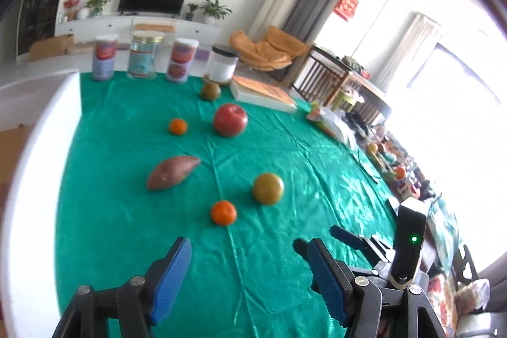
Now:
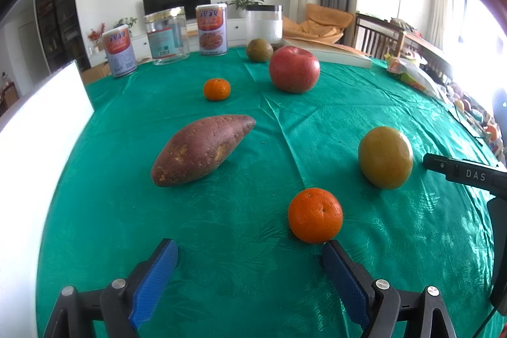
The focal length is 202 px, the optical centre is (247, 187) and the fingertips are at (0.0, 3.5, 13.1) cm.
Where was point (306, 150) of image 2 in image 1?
[225, 179]
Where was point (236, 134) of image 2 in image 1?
[191, 167]
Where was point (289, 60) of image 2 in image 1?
[227, 116]
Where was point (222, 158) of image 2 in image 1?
[183, 179]
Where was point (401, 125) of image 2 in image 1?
[294, 166]
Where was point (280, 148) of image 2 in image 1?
[211, 176]
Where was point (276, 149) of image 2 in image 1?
[208, 176]
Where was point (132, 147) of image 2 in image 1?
[122, 158]
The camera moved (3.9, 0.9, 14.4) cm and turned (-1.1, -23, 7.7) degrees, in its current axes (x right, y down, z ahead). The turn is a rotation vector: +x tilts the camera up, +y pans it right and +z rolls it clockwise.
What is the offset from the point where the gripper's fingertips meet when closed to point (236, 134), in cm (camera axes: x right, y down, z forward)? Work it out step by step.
Same point in image 1: (191, 167)
Lens distortion: too large to triangulate
Estimated depth: about 14.3 cm
Right of the camera = (x - centre x) * depth / focal length = (236 - 247) * 14.3 / 202 = -0.8 cm
Down from the camera = (y - centre y) * depth / focal length = (134 - 187) * 14.3 / 202 = -3.8 cm
Offset = (right, down, depth) - fingertips = (-0.8, -3.8, 14.3) - (0.0, 3.5, 13.1) = (-0.8, -7.3, 1.2) cm
Between the fingers? no
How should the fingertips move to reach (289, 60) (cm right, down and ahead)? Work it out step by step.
Same point in image 1: (227, 116)
Lens distortion: too large to triangulate
Estimated depth: about 19.9 cm
Right of the camera: about 4.9 cm
Down from the camera: about -14.9 cm
Offset = (right, down, depth) - fingertips = (4.9, -14.9, 19.9) - (0.0, 3.5, 13.1) = (4.9, -18.4, 6.8) cm
Between the fingers? no
